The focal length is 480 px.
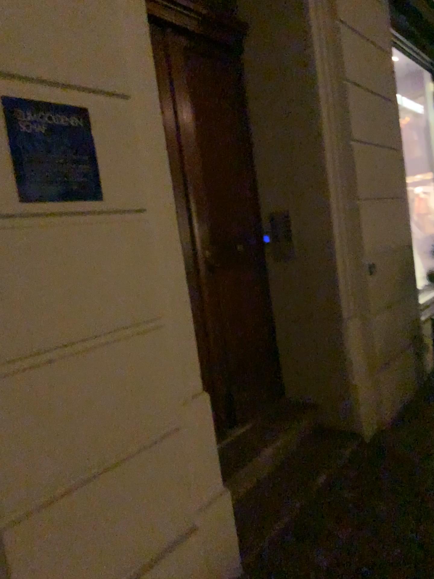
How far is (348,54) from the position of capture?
3.27 meters

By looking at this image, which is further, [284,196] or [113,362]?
[284,196]

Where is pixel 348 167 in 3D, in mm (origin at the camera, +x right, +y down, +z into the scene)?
(879, -770, 3223)

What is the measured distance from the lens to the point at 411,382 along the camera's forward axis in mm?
3816

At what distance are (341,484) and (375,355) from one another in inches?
43.5

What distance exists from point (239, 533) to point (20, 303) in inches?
58.9

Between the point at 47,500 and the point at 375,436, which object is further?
the point at 375,436

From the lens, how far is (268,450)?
2732 millimetres

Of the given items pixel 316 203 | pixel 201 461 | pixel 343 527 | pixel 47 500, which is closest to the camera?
pixel 47 500

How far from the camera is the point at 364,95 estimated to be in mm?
3469

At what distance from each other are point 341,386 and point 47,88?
2490mm

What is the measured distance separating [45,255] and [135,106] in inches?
25.9

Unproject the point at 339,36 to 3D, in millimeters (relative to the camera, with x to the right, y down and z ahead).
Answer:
(805, -1615, 3170)

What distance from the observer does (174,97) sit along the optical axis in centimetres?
275

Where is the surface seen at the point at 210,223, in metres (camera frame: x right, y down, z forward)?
(-0.04, -0.36, 2.98)

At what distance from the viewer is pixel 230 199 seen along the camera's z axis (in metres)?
3.17

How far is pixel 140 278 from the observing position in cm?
166

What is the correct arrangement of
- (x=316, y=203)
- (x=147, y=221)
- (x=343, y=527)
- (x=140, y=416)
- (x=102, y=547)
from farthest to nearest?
(x=316, y=203), (x=343, y=527), (x=147, y=221), (x=140, y=416), (x=102, y=547)

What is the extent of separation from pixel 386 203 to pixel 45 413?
3108mm

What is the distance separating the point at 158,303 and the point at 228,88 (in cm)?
203

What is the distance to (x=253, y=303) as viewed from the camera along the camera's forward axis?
10.8 ft

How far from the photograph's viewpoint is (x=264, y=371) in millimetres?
3344

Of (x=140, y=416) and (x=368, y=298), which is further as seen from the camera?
(x=368, y=298)
